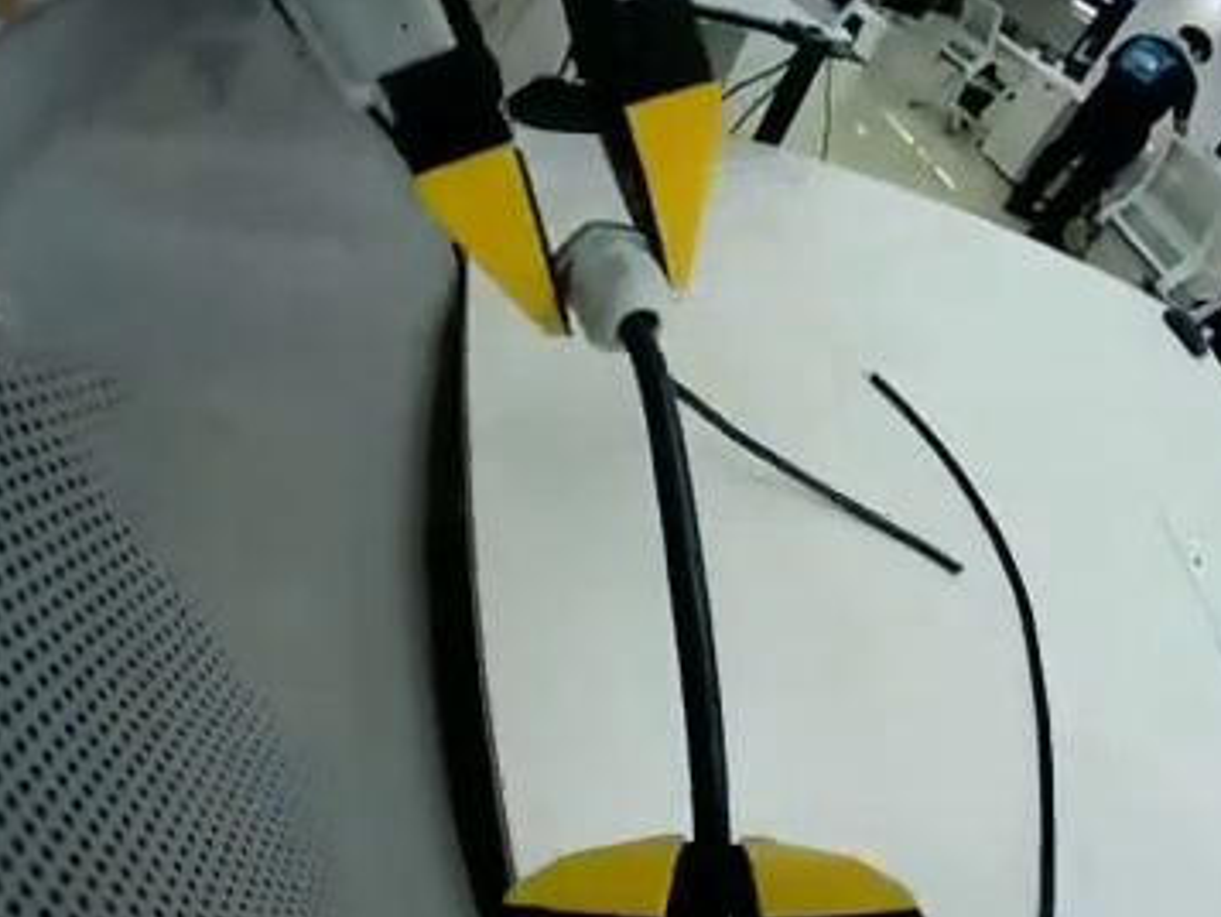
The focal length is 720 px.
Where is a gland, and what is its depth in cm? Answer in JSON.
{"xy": [613, 295], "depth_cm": 14.1}
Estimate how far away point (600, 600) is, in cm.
30.5
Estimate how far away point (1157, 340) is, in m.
0.88
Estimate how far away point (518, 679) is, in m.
0.27
